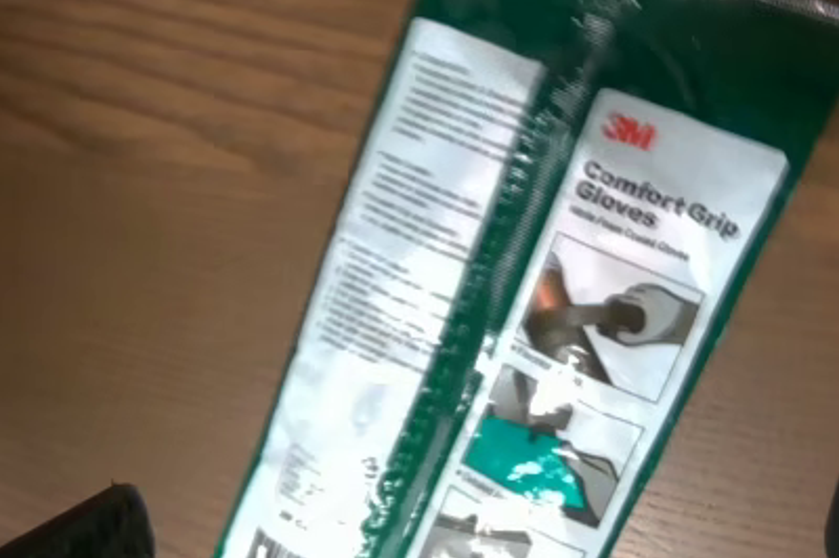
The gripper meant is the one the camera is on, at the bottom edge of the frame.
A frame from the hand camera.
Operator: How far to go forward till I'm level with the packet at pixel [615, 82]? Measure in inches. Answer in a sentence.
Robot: Along the tool axis, the packet at pixel [615, 82] sits beyond the tool tip by 6.2 inches.
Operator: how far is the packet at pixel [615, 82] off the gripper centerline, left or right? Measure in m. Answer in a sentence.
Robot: The TCP must translate sideways to align with the packet at pixel [615, 82], by 0.044 metres to the right.
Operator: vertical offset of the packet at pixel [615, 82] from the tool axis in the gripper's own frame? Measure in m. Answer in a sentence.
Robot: The up/down move of the end effector in its own frame that lines it up with the packet at pixel [615, 82] is 0.041 metres up.
